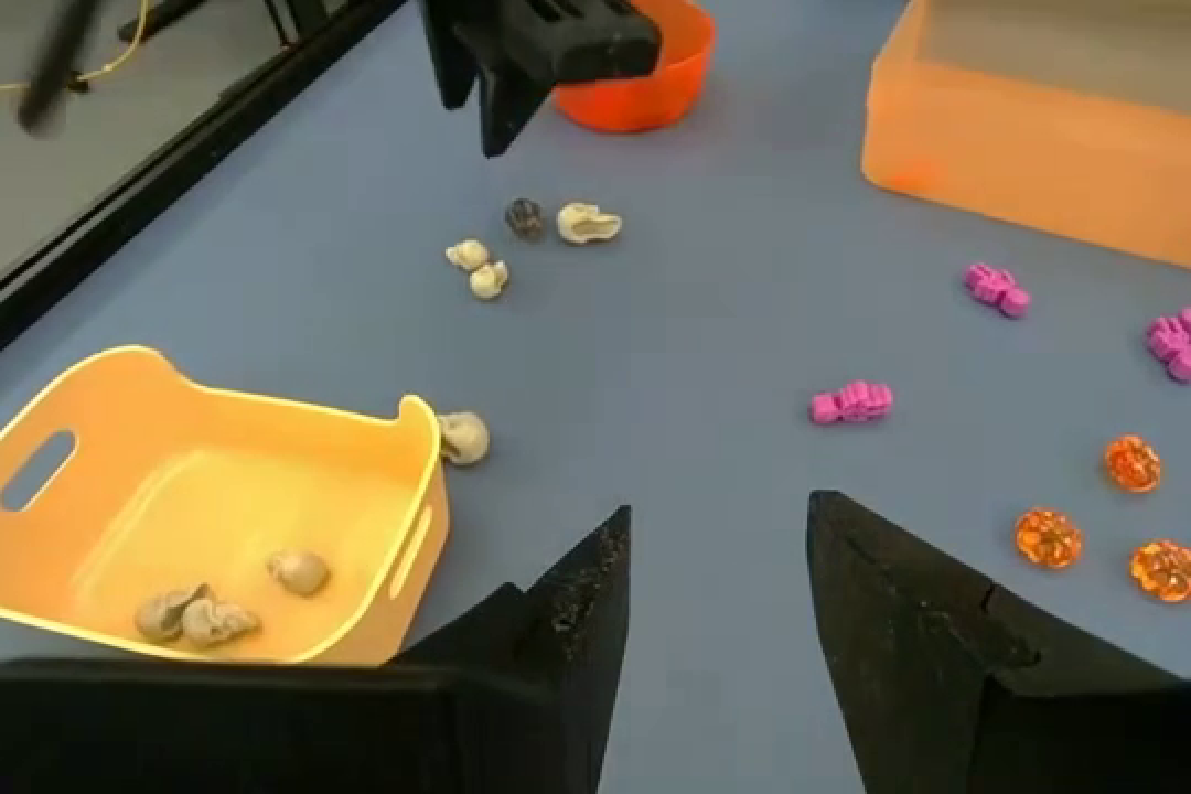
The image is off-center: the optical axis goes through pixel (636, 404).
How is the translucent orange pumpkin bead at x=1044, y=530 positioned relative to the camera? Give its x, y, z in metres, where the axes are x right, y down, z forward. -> (0.161, 0.050, 0.280)
